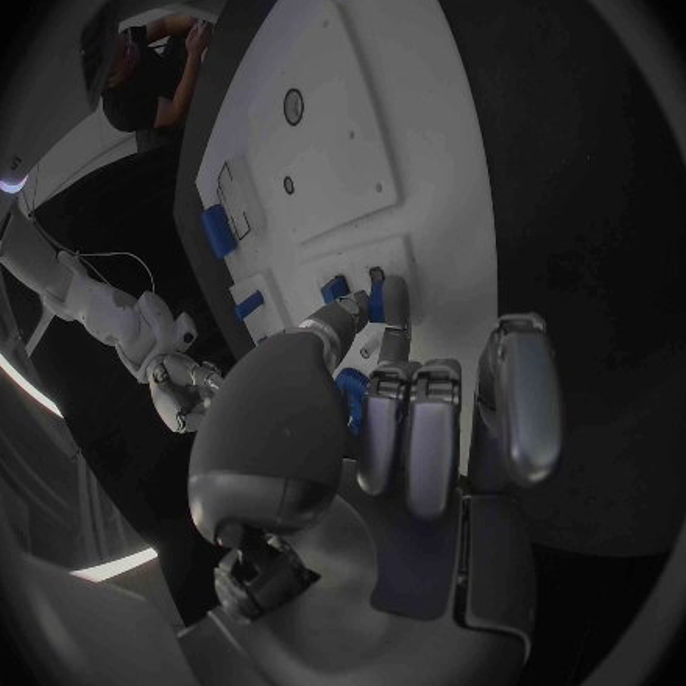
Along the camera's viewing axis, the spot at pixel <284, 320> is 26.9 centimeters out.
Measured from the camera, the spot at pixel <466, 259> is 10.3 centimeters away.
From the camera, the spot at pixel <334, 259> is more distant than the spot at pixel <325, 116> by 5.8 centimeters.
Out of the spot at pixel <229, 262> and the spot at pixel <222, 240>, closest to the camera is the spot at pixel <222, 240>.
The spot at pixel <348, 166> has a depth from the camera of 11.2 centimeters.
